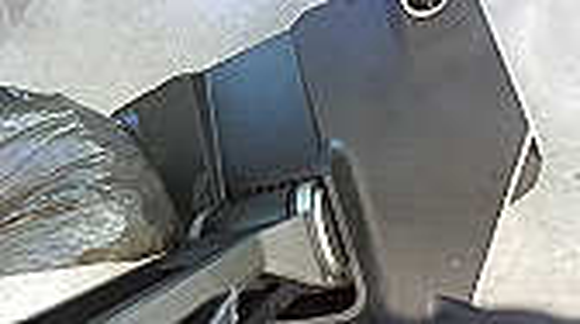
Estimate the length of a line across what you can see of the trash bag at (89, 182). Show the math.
Real size: about 16.1 cm
Endpoints: (89, 112), (89, 260)
Apparent size = 260 - 112 = 148 px
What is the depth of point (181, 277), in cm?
19.5
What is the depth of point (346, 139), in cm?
40.6
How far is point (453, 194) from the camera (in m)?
0.36
